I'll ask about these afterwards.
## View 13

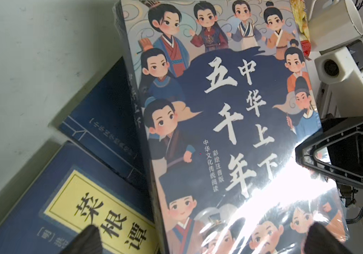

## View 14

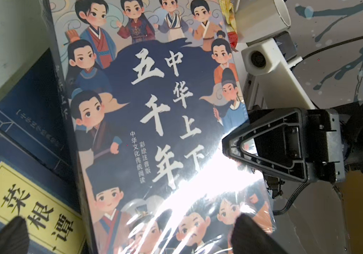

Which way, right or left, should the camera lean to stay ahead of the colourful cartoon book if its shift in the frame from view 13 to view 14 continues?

left

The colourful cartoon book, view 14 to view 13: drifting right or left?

right

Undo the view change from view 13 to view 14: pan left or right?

left

